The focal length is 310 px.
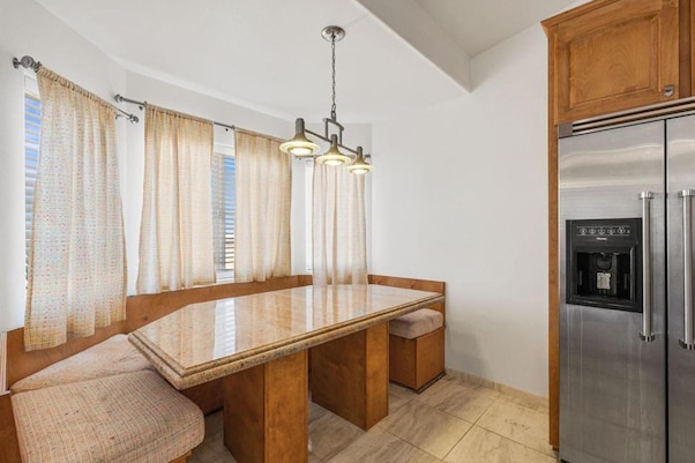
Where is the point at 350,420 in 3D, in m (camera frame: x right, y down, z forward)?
(0.02, 1.31, 2.15)

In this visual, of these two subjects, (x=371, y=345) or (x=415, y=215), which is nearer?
(x=371, y=345)

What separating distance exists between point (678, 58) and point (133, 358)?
3.12 meters

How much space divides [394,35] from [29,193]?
2294 millimetres

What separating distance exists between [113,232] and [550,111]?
2820 millimetres

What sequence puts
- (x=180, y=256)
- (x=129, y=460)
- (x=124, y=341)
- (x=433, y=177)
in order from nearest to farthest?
1. (x=129, y=460)
2. (x=124, y=341)
3. (x=180, y=256)
4. (x=433, y=177)

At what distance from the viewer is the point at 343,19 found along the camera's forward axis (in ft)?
5.94

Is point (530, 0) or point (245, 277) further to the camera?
point (245, 277)

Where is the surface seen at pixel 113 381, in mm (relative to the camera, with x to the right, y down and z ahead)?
(-1108, 713, 1475)

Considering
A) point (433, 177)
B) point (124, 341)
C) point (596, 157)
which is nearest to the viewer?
point (596, 157)

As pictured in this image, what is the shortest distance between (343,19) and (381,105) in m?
1.29

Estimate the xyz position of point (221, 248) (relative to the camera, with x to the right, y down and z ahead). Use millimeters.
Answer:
(-1220, 171, 3027)

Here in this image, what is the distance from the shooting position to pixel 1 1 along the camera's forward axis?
158 centimetres

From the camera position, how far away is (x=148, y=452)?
1.13m

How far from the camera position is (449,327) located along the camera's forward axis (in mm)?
2913

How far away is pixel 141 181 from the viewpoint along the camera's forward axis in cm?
247

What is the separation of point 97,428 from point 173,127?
2.16 m

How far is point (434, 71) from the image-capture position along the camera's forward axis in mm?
2393

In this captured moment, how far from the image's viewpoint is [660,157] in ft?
4.66

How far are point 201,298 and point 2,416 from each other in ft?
5.17

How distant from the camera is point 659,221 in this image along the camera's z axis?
4.64ft

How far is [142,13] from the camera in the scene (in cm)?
181

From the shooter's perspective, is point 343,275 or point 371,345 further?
point 343,275
